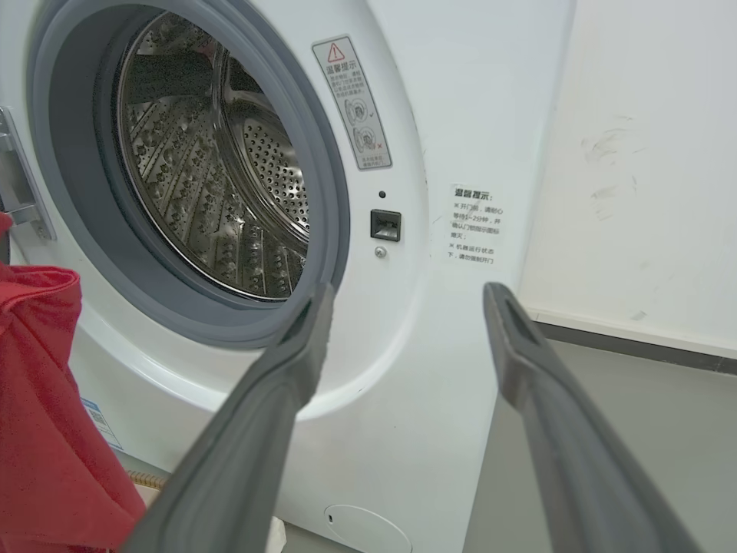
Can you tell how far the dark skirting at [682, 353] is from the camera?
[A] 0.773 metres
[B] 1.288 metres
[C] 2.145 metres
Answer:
A
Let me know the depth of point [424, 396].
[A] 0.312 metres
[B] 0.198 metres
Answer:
A
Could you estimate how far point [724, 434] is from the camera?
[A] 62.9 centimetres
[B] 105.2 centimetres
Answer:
A
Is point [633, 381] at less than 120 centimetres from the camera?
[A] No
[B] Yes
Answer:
B
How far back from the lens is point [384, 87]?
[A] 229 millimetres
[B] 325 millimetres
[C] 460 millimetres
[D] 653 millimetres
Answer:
A
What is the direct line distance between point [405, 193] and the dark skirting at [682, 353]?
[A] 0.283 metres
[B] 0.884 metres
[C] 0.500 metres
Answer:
B
